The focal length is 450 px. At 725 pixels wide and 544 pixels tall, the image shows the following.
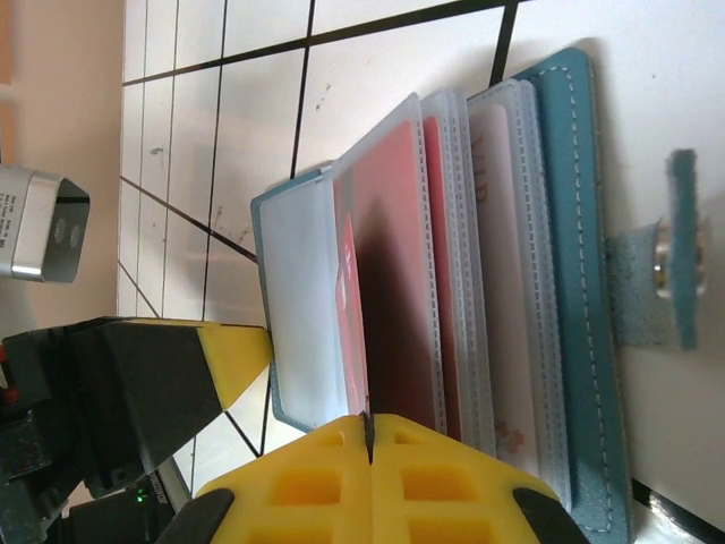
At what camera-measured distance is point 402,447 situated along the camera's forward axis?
0.07m

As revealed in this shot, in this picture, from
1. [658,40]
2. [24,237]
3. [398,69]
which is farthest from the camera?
[24,237]

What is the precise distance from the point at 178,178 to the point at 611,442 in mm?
325

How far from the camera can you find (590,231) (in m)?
0.09

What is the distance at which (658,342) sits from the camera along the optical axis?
8.6 cm

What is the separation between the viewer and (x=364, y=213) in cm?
12.3

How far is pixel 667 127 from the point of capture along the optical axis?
83 millimetres

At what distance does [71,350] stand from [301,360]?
3.38 inches

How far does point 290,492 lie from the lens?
7.1 centimetres

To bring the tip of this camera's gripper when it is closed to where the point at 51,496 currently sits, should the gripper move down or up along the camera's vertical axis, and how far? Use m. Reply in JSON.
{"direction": "down", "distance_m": 0.041}

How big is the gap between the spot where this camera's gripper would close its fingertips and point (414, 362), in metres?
0.02

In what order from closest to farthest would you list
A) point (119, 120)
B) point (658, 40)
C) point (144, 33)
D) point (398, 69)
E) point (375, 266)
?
point (658, 40) < point (375, 266) < point (398, 69) < point (144, 33) < point (119, 120)

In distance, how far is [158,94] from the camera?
37.2 centimetres

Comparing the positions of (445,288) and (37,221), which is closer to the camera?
(445,288)

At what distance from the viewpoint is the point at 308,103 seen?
0.18m

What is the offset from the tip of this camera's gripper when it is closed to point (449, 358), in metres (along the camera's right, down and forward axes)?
(0.017, -0.017, 0.004)

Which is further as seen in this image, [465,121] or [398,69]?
[398,69]

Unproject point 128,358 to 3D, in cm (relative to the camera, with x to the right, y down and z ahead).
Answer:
(-8.7, 3.1, 16.6)

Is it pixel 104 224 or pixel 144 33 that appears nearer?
pixel 144 33

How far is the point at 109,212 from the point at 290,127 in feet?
1.54

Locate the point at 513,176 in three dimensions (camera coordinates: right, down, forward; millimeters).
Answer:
(33, -22, 97)

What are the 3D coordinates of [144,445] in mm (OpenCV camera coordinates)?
(-82, 63, 166)

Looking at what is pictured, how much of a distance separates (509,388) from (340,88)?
0.12 m

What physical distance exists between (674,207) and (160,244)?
1.225ft

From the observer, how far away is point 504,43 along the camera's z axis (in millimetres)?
111

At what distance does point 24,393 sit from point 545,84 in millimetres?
179

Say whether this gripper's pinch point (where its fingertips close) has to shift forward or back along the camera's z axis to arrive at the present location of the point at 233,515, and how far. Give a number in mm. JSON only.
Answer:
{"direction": "back", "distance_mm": 35}
